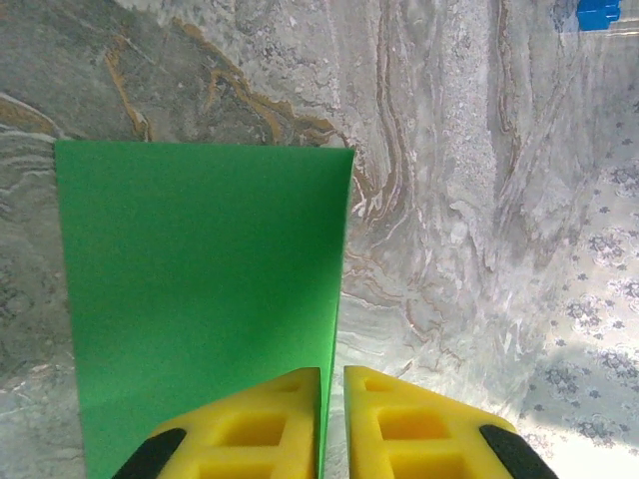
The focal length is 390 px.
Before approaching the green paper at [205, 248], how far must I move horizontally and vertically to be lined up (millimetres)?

left 34; up 24

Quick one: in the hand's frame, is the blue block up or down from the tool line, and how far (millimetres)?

up 101

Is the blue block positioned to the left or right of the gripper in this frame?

right

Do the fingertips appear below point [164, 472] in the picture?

no

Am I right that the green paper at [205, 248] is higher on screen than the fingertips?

yes

